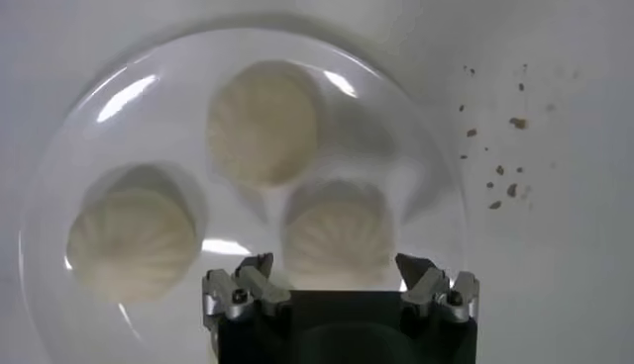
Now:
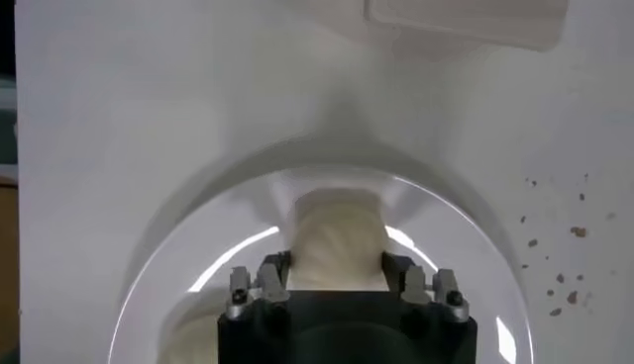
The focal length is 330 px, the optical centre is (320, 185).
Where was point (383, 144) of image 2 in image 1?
[317, 27]
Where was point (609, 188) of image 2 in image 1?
[549, 79]
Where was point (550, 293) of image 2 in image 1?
[489, 185]
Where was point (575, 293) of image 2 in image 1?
[514, 185]
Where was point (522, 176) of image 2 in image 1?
[460, 64]
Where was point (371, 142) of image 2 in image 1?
[304, 24]
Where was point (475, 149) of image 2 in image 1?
[412, 35]
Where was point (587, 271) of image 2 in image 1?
[528, 164]
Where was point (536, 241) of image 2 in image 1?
[475, 131]
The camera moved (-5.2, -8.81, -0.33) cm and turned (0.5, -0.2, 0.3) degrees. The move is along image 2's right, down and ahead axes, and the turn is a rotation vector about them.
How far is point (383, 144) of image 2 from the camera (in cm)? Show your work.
Same point in image 1: (317, 27)
Lens distortion: small
Without the rotation = (317, 27) rotated by (-0.5, 0.2, -0.3) degrees = (317, 31)
Disparity in y = 31 − 144 = -113 px
Pixels from centre = 31 − 185 = -154 px
Depth = (focal length × move down − pixels from centre × move ahead) / disparity = (330 × (-8.81) − (-154) × (-0.33)) / (-113) = (-2907.3 − 50.82) / (-113) = -2958.12 / (-113) = 26.2 cm
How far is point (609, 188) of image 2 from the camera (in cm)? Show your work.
Same point in image 1: (549, 79)
Lens distortion: small
Without the rotation = (549, 79) rotated by (-0.5, 0.2, -0.3) degrees = (550, 81)
Disparity in y = 81 − 188 = -107 px
Pixels from centre = 81 − 185 = -104 px
Depth = (focal length × move down − pixels from centre × move ahead) / disparity = (330 × (-8.81) − (-104) × (-0.33)) / (-107) = (-2907.3 − 34.32) / (-107) = -2941.62 / (-107) = 27.5 cm
